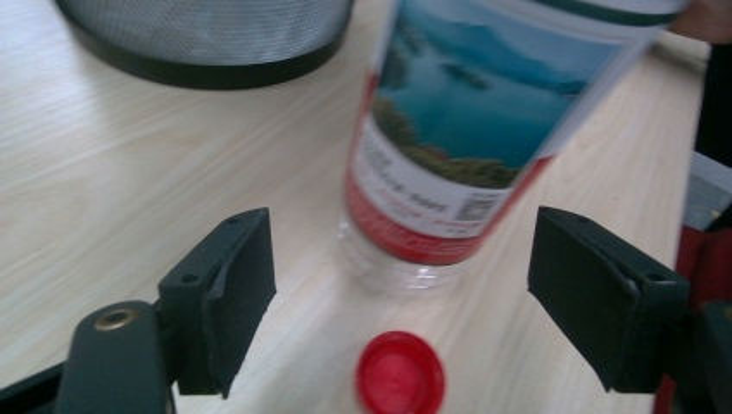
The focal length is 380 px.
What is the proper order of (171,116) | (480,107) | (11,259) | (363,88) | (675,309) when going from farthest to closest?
1. (363,88)
2. (171,116)
3. (11,259)
4. (480,107)
5. (675,309)

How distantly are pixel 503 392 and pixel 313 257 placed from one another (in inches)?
3.79

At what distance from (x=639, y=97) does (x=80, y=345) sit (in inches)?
15.81

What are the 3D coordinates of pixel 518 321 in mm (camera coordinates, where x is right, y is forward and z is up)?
(69, 170, -52)

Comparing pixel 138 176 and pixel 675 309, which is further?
pixel 138 176

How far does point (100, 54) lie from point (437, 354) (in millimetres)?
242

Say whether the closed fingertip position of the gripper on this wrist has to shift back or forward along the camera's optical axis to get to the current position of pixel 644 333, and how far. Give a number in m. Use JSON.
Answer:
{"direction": "back", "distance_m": 0.046}

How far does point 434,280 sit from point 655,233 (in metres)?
0.150

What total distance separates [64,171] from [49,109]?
0.150 ft

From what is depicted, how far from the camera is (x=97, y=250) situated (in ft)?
0.499

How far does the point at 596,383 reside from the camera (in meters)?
0.159

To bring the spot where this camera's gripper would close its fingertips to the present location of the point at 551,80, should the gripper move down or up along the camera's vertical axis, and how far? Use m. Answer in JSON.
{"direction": "up", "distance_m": 0.035}

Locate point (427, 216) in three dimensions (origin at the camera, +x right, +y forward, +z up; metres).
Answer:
(0.019, 0.115, -0.003)

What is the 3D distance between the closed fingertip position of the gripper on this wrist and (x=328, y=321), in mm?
61

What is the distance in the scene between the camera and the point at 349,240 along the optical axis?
17.8 centimetres

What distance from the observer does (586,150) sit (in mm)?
259

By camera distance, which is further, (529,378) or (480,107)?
(529,378)

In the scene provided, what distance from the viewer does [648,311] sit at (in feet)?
0.218

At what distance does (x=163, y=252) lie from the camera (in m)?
0.157

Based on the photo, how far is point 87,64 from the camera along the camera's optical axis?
0.704 feet

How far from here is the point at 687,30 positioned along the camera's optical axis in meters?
0.355

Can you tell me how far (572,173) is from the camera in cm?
24.0

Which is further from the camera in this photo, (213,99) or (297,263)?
(213,99)

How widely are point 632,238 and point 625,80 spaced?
0.196 m

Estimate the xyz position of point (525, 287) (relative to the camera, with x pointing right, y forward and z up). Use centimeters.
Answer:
(7.7, 18.1, -3.9)

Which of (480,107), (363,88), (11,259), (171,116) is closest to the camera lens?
(480,107)

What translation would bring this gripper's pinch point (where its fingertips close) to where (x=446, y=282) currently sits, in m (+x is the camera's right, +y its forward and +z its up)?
(0.028, 0.062, -0.028)
